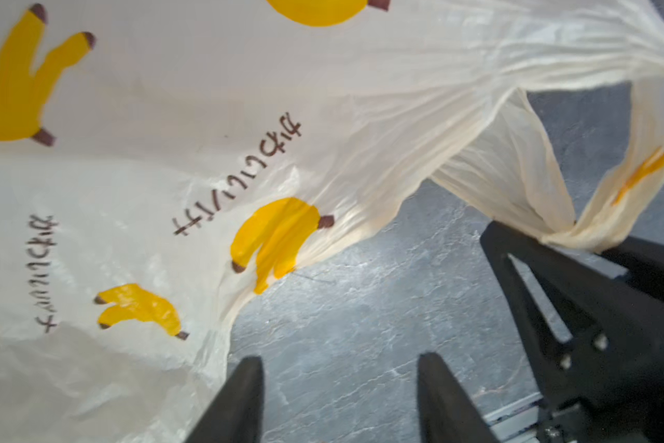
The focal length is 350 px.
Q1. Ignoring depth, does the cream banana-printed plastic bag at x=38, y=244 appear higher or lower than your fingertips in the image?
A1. Higher.

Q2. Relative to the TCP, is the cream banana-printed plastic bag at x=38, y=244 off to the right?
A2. No.

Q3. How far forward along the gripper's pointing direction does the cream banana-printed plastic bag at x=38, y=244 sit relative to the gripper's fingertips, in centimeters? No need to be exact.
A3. Approx. 8 cm.

